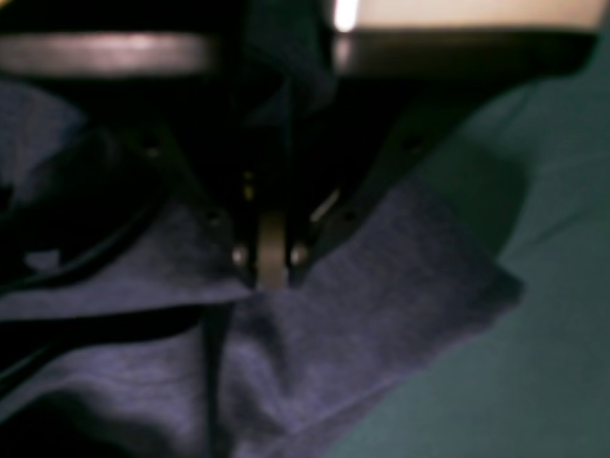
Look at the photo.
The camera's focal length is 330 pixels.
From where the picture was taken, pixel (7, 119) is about 13.8 cm away.
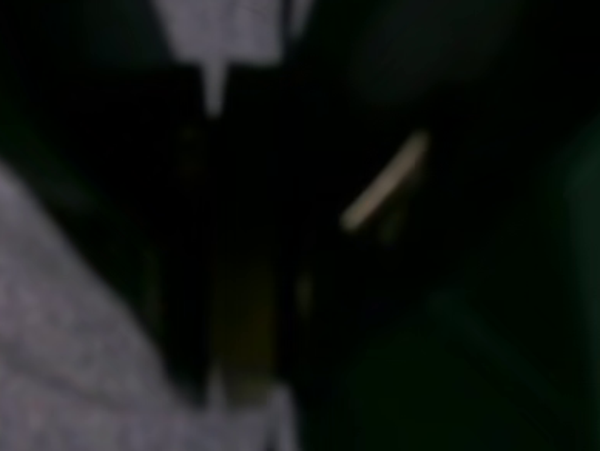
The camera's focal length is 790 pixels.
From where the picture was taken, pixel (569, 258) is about 13.0 cm away.
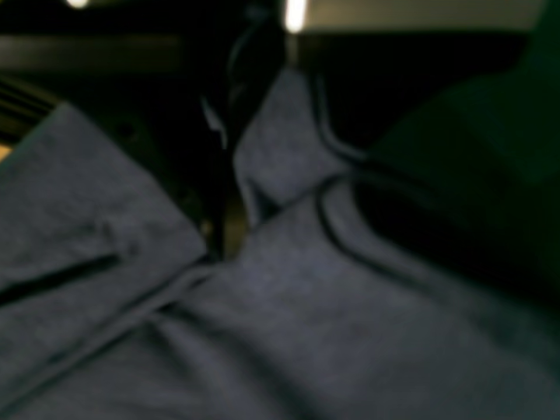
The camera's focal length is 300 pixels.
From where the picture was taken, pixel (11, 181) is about 17.5 cm away.
